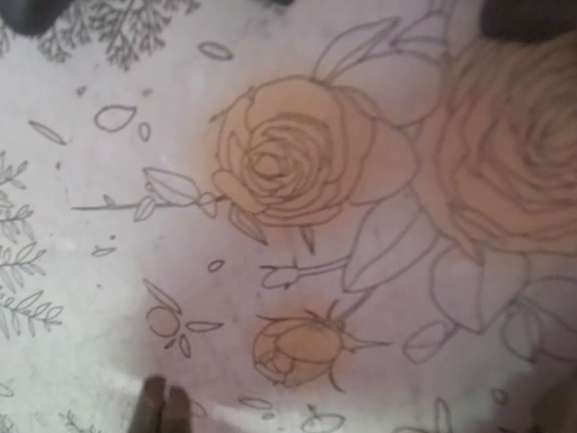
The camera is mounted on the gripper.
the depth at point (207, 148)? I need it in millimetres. 89 mm
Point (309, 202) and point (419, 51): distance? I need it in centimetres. 2.9 cm
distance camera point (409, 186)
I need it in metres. 0.093 m
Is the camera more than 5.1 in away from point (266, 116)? no
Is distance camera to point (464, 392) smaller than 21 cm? yes
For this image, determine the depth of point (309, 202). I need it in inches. 3.7 in
